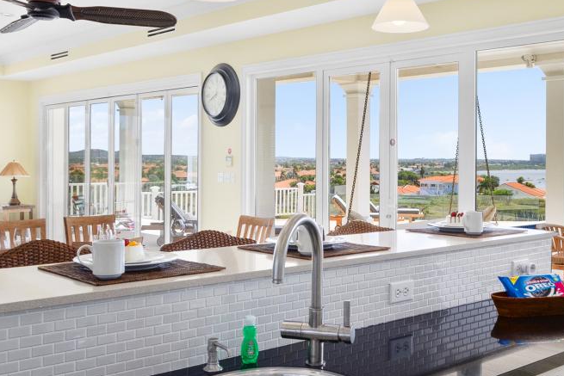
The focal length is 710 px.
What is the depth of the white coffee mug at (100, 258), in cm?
181.4
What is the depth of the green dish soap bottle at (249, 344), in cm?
182.0
